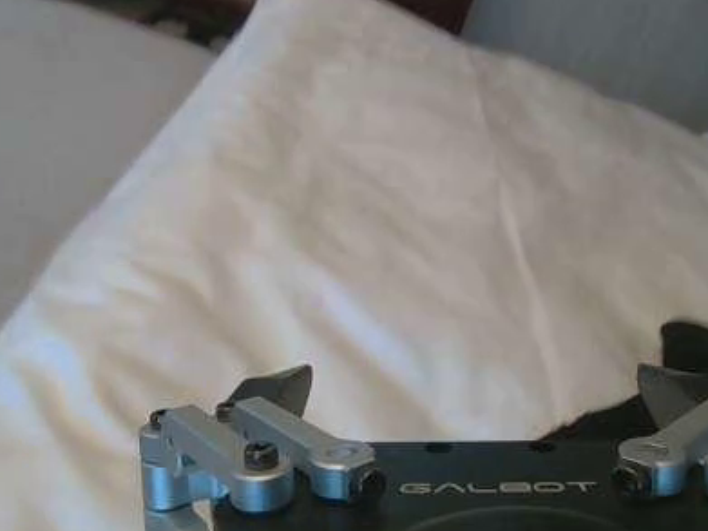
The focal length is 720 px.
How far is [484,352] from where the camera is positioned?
45.5 cm

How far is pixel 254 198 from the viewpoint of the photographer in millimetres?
544

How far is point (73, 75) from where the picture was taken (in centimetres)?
106.4

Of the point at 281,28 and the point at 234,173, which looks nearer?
the point at 234,173

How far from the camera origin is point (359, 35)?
1.10 metres

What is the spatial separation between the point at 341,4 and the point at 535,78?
370 millimetres

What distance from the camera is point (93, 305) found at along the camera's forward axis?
40.5 cm

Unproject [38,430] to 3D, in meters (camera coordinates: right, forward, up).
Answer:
(-0.131, 0.322, -0.069)

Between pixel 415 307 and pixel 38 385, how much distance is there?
0.23m

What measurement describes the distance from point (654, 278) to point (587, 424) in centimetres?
29.2

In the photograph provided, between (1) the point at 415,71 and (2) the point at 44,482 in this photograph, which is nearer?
(2) the point at 44,482

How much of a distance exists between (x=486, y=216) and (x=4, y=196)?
488 millimetres

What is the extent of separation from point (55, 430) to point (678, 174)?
0.95 m

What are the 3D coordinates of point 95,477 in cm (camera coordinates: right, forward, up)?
(-10.2, 30.3, -8.4)

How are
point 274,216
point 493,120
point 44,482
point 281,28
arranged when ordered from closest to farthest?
point 44,482
point 274,216
point 493,120
point 281,28

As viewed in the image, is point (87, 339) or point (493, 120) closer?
point (87, 339)

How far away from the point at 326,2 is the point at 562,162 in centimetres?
56.8

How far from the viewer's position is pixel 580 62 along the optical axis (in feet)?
10.87

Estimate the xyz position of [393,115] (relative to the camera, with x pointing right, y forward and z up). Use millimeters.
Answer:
(47, 817, 174)

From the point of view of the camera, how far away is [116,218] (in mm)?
510

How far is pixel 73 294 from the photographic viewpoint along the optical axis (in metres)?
0.42

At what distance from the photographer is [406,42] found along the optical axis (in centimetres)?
113.5

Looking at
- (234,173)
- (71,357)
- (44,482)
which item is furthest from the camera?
(234,173)
